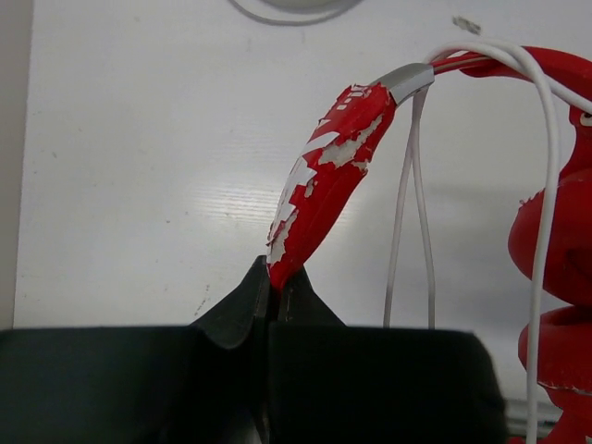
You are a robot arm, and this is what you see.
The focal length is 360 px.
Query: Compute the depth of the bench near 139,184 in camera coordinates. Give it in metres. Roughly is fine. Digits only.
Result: 0.44
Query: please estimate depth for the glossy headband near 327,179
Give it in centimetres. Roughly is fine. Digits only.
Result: 10
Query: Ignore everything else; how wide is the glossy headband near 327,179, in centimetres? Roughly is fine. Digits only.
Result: 2
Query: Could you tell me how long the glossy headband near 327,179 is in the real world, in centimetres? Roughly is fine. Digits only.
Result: 7
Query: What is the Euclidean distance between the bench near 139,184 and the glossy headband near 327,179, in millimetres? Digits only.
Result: 395
